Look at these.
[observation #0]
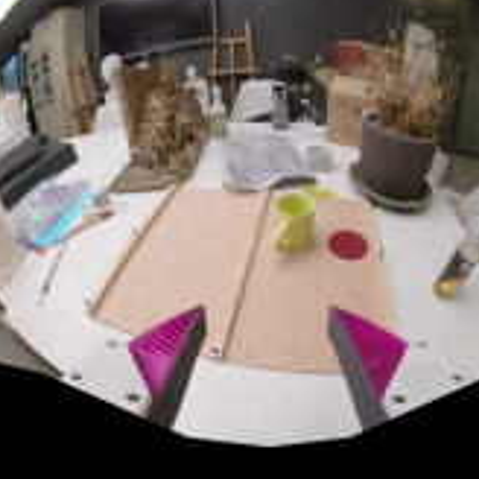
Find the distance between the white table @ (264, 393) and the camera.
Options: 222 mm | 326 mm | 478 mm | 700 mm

326 mm

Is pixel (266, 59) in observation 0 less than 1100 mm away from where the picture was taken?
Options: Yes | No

No

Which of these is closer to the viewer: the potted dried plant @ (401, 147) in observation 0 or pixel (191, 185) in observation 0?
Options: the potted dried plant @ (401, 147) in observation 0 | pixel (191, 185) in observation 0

the potted dried plant @ (401, 147) in observation 0

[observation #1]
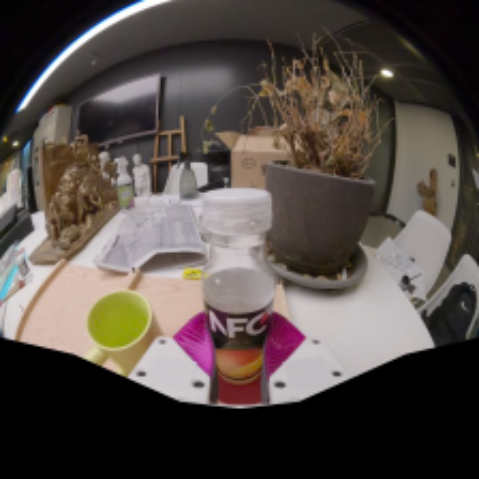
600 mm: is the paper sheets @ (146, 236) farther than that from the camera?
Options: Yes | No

No

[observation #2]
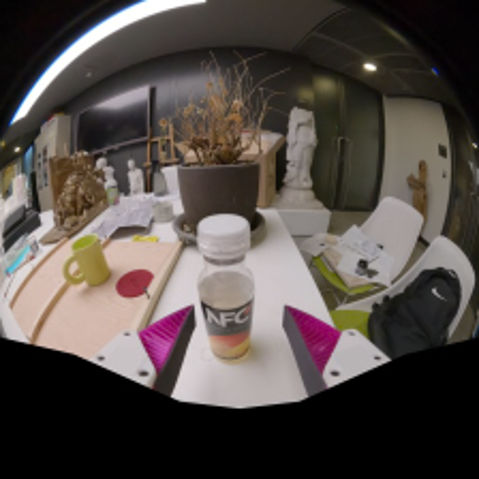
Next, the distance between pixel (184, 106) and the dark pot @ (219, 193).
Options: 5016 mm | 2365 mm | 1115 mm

2365 mm

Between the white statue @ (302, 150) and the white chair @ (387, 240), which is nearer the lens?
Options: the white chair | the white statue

the white chair

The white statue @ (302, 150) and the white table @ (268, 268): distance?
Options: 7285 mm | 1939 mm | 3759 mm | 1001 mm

1939 mm

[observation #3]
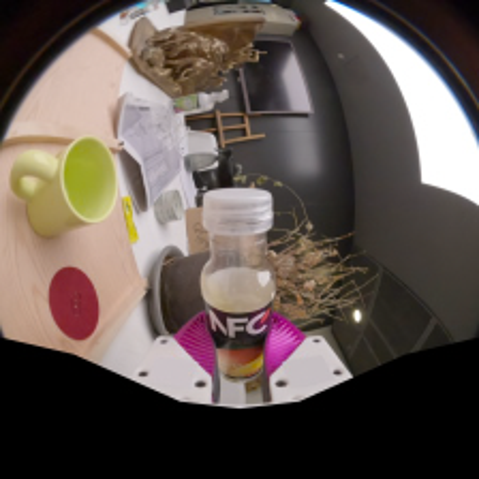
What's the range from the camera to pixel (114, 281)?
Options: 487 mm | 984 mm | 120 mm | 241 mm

241 mm

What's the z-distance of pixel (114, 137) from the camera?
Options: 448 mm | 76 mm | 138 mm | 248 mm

248 mm

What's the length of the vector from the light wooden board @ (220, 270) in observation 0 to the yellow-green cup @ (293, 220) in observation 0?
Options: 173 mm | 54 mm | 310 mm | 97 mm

173 mm

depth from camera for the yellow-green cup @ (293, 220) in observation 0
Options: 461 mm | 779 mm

461 mm

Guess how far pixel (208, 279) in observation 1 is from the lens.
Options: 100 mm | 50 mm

100 mm

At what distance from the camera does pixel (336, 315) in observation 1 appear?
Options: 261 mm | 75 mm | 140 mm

261 mm

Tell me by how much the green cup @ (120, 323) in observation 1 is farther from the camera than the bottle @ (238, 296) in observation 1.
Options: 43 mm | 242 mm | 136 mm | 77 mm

77 mm

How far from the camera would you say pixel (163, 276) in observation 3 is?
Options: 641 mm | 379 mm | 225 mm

379 mm

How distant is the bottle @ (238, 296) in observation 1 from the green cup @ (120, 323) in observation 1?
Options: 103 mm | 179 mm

179 mm

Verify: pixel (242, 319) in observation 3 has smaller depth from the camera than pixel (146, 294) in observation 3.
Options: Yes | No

Yes

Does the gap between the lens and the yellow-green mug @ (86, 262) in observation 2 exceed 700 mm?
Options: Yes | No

No

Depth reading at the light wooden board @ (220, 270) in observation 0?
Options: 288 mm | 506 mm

506 mm

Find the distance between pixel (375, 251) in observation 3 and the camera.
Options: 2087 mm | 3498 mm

2087 mm

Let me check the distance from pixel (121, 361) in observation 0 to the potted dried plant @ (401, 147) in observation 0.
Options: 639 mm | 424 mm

639 mm

